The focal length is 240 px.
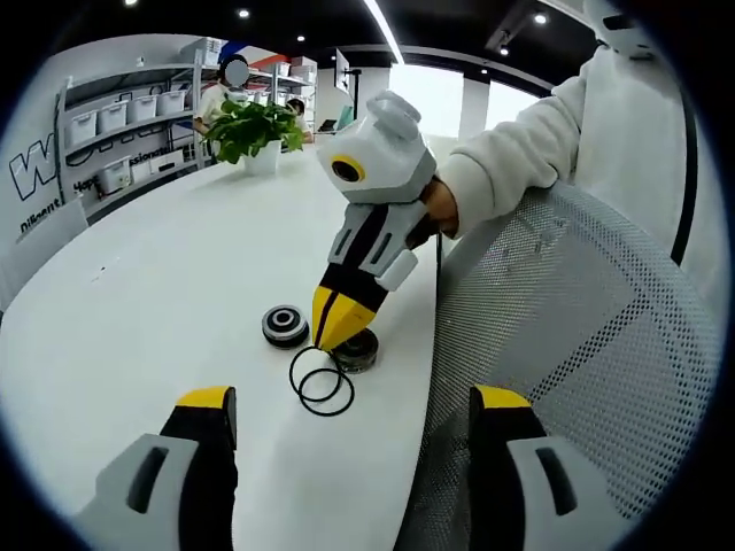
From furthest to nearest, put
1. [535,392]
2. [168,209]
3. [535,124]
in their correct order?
1. [168,209]
2. [535,124]
3. [535,392]

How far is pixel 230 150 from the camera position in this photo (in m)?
0.65

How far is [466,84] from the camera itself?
12.036 ft

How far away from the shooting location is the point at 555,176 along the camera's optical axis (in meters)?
0.20

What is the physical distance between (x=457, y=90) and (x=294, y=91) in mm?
3423

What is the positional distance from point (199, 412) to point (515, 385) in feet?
0.66

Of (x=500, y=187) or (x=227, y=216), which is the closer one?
(x=500, y=187)

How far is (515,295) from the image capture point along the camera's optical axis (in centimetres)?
19.8

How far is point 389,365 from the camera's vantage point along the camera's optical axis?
0.20 meters

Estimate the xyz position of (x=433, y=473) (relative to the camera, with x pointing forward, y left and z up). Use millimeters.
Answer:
(138, -53, -148)

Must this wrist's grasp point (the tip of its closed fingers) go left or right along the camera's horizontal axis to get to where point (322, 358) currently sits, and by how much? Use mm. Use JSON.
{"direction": "left", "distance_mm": 41}

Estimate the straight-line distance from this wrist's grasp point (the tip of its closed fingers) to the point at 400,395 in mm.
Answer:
79

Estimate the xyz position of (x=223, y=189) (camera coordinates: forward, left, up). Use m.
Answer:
(0.642, 0.448, 0.290)

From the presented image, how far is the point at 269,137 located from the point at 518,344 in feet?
2.80

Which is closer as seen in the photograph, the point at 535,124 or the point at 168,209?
the point at 535,124

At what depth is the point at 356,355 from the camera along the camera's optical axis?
0.19m

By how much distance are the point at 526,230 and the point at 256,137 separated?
2.607 ft

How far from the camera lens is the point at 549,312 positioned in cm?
15.3

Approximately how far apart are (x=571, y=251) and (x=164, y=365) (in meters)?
0.39

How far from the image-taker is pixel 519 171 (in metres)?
0.21

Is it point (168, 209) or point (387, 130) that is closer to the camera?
point (387, 130)

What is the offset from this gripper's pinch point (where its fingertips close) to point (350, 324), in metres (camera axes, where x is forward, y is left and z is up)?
(0.059, 0.013, 0.027)

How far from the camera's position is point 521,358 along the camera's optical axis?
0.16 m

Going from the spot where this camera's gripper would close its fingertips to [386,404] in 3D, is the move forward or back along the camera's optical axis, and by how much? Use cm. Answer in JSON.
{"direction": "forward", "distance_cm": 5.9}

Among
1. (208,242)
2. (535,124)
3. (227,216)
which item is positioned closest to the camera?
(535,124)

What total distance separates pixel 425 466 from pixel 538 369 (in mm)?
115

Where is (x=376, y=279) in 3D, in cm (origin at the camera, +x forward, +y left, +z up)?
(17.0, -0.8, 0.1)
